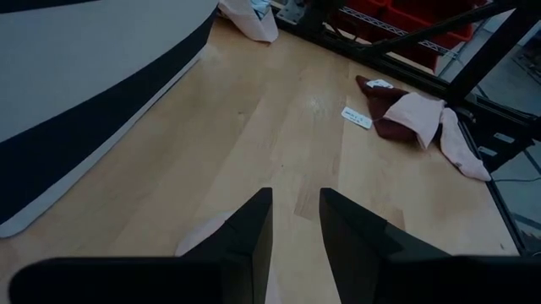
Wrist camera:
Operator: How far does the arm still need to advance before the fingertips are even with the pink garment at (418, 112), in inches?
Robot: 13.3 inches
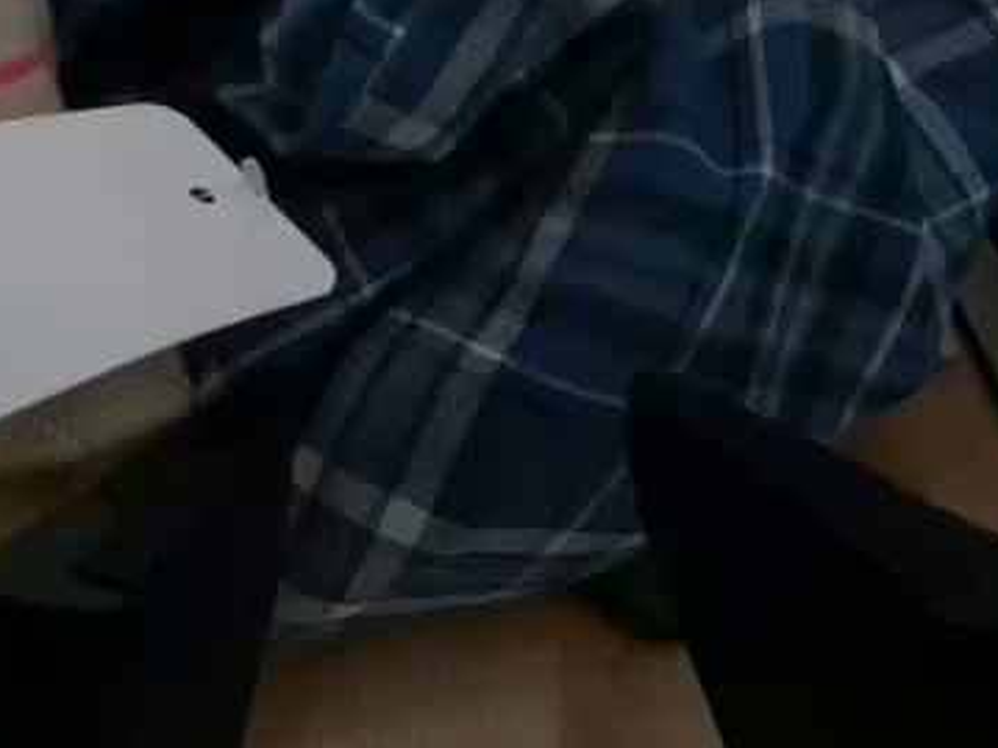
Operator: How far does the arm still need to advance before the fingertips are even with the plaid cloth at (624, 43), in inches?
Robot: 1.4 inches
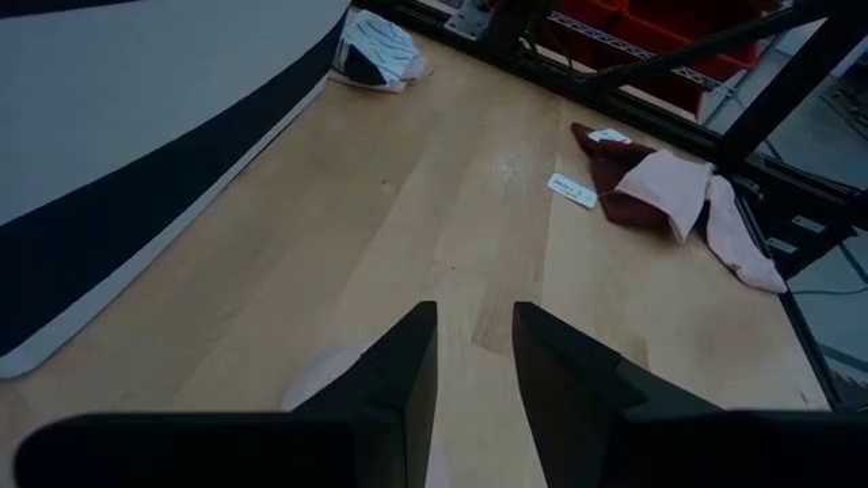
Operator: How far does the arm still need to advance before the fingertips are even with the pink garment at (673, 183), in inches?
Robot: 13.3 inches
